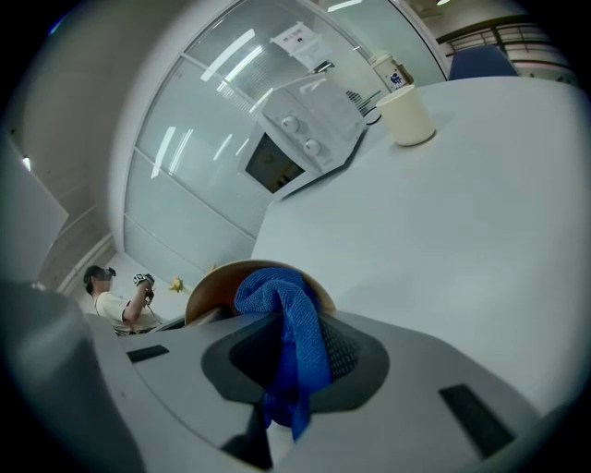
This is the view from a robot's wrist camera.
What distance is pixel (212, 129) from the camera at?
1: 58.9 centimetres
2: 94.0 centimetres
2: 94.0 centimetres
Which is further off, pixel (351, 133) or pixel (260, 202)?
1: pixel (260, 202)
2: pixel (351, 133)
1: pixel (260, 202)
Say the depth of pixel (307, 225).
1: 31.2 centimetres
2: 73.1 centimetres
3: 47.8 centimetres
4: 111.8 centimetres
1: 31.2 centimetres
Need depth of pixel (382, 307) from the camera.
1: 11.1 centimetres
2: 23.3 centimetres
1: 11.1 centimetres
